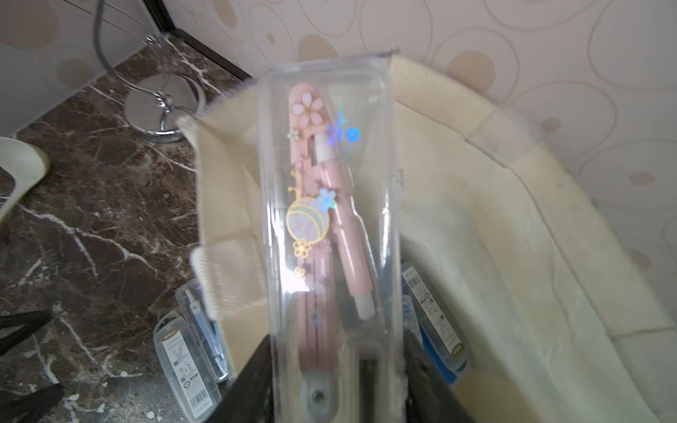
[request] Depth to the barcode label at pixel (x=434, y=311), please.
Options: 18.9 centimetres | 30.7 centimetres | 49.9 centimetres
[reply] 30.7 centimetres
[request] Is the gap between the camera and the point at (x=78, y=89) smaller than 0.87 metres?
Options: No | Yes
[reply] Yes
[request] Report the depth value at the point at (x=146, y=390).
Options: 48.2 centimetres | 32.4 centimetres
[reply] 32.4 centimetres
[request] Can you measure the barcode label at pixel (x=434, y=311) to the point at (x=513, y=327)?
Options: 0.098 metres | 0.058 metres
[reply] 0.098 metres
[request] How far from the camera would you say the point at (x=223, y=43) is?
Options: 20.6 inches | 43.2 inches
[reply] 20.6 inches
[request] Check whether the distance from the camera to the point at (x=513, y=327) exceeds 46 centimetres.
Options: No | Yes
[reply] No
